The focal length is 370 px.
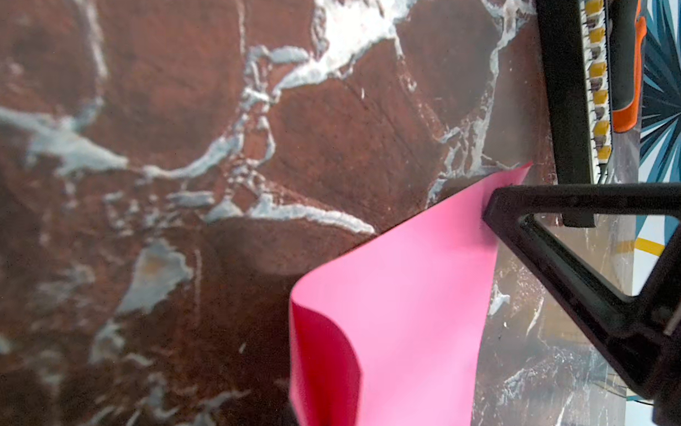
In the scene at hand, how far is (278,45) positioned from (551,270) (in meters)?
0.126

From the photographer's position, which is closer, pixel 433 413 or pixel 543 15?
pixel 433 413

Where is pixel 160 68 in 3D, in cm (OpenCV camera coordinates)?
(-3.3, -2.5, 6.7)

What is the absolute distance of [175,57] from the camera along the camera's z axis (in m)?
0.069

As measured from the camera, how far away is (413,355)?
0.424 feet

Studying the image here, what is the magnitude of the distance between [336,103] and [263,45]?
0.025m

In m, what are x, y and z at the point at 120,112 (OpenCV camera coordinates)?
(-0.038, -0.016, 0.063)

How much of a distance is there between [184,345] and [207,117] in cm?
4.3

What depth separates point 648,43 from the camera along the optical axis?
1.796ft

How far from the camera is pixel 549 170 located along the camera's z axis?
234 mm

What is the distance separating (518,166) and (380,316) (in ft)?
0.415

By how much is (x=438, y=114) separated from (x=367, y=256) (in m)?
0.060

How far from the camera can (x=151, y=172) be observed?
0.066 meters

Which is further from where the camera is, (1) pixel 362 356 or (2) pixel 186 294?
(1) pixel 362 356

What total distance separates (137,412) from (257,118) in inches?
2.35

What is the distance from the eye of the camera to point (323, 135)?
0.097 meters

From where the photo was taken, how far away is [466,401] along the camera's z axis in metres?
0.160

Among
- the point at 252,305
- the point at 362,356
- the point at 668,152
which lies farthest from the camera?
the point at 668,152

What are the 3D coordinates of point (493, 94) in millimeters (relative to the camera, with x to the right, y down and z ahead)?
(69, -50, 173)

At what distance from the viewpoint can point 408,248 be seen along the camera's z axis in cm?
12.6

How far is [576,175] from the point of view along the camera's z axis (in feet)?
0.791

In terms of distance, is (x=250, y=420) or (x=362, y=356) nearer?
(x=250, y=420)

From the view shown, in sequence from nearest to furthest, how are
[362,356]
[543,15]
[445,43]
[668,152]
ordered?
[362,356] < [445,43] < [543,15] < [668,152]
